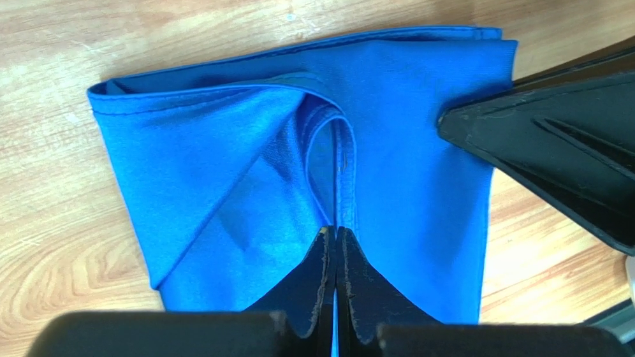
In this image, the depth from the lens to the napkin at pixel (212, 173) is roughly 15.3 cm.
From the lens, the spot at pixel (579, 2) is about 19.2 cm away.
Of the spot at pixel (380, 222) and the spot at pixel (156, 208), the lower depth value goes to the spot at pixel (156, 208).
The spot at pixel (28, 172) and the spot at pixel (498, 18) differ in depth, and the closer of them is the spot at pixel (28, 172).
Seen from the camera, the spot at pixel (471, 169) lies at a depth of 17.0 cm.
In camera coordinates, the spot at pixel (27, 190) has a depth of 15.3 cm.
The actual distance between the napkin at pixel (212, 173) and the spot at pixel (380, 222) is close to 7.6 cm.
